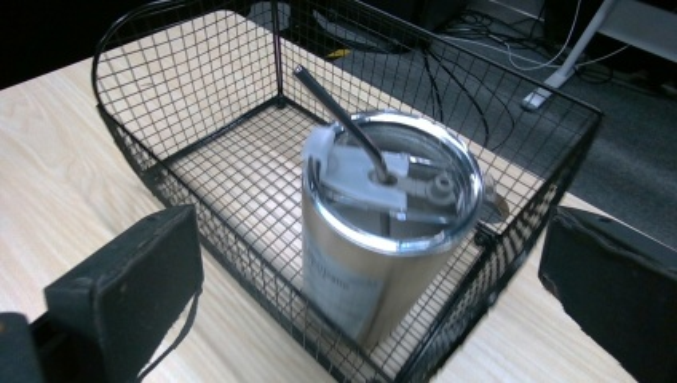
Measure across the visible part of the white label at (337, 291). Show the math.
Actual span ≈ 4.8 cm
Edges: (304, 270), (373, 313)
Span in pixels = √((373 - 304)² + (313 - 270)²) = 81 px
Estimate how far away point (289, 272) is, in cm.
31.5
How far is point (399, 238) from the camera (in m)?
0.145
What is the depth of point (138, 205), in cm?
34.8
